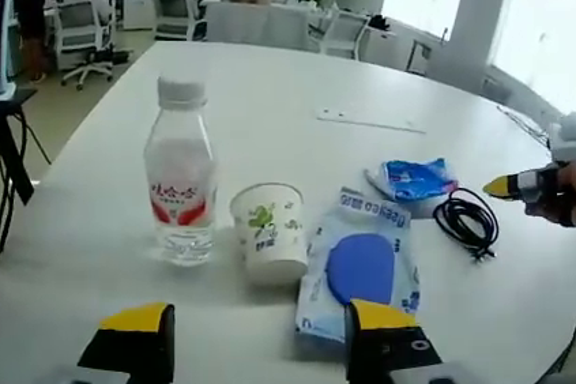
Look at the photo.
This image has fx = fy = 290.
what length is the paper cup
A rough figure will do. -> It's about 94 mm long.
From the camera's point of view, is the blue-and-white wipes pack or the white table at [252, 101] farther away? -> The white table is deeper.
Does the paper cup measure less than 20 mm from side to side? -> No
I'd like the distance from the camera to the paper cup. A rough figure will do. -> Looks like 236 mm.
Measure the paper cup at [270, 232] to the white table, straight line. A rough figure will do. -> I'd say 393 mm.
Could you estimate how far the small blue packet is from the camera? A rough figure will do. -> That's 373 mm.
